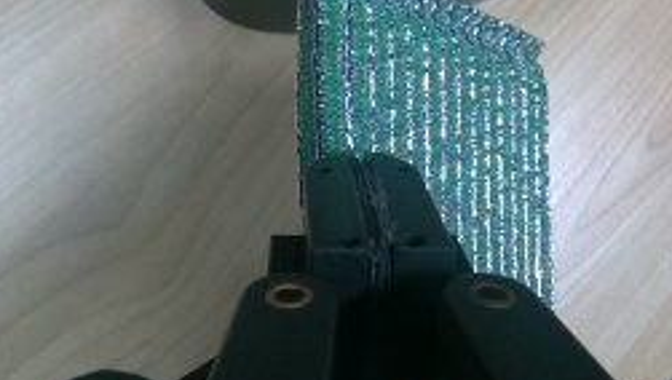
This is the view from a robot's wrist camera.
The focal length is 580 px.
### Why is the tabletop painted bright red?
It isn't; it's pale wood-grain.

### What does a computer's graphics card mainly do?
It mainly processes and renders images for display on a screen.

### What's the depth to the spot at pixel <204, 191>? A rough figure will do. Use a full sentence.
The camera sees the spot at pixel <204, 191> at a depth of 194 mm.

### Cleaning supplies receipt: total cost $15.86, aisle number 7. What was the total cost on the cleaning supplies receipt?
The total cost was $15.86.

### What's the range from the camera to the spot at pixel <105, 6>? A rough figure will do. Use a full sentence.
The image puts the spot at pixel <105, 6> at a depth of 193 mm.

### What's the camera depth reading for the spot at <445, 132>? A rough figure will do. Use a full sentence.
The depth of the spot at <445, 132> is 149 mm.

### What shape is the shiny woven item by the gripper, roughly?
Roughly rectangular

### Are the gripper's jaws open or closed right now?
Closed, with the jaws together

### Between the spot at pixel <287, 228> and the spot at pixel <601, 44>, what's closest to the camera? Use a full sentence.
Between the spot at pixel <287, 228> and the spot at pixel <601, 44>, the one that comes first in depth is the spot at pixel <287, 228>.

